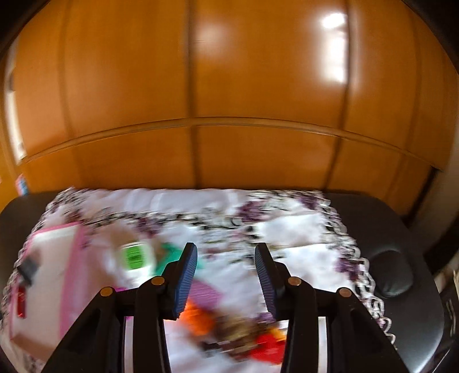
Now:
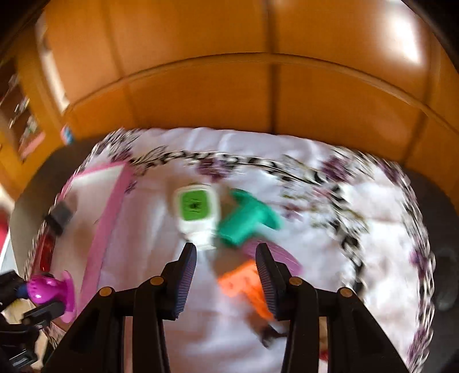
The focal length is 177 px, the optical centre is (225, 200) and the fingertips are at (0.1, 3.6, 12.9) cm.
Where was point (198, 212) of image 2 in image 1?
[139, 263]
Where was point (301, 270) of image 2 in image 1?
[222, 297]
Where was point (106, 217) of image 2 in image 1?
[68, 269]
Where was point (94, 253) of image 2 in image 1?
[63, 300]
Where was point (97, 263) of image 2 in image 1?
[67, 308]
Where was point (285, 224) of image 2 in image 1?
[205, 264]
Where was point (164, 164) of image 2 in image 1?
[110, 224]
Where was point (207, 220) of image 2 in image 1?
[145, 268]
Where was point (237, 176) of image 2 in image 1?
[167, 230]
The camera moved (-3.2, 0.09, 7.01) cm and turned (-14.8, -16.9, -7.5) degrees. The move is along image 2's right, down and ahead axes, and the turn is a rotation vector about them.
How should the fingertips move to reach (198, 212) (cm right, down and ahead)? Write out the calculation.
In image 1: (139, 263)
Lens distortion: too large to triangulate
Depth by eye ≈ 19.2 cm
Right of the camera = (x − centre x) × depth / focal length = (198 − 225) × 19.2 / 177 = -2.9 cm
Down from the camera = (y − centre y) × depth / focal length = (212 − 200) × 19.2 / 177 = 1.3 cm
From the fingertips = (right, down, depth) − fingertips = (-2.9, 1.3, 19.2) − (0.1, 3.6, 12.9) = (-3.0, -2.3, 6.3) cm
If I closed now, would that point be between the fingertips? no
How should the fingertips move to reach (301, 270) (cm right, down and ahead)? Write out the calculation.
In image 1: (222, 297)
Lens distortion: too large to triangulate
Depth by eye ≈ 15.9 cm
Right of the camera ≈ 7.7 cm
Down from the camera ≈ 7.1 cm
From the fingertips = (right, down, depth) − fingertips = (7.7, 7.1, 15.9) − (0.1, 3.6, 12.9) = (7.6, 3.5, 3.0) cm
If I closed now, would that point be between the fingertips? no
